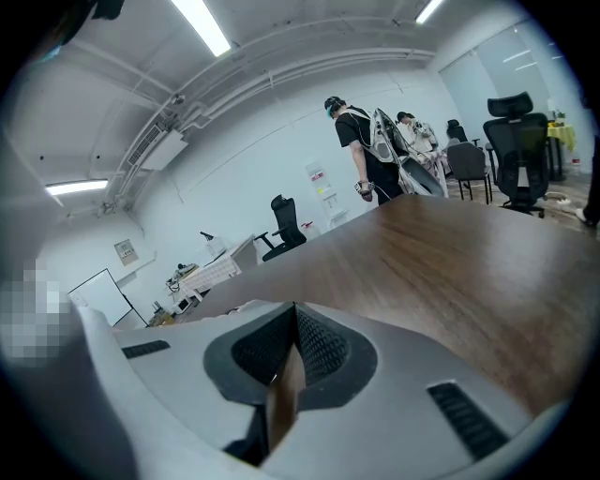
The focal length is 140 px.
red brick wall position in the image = red brick wall not visible
person position in the image = 360,150
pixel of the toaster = not in the image
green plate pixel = not in this picture
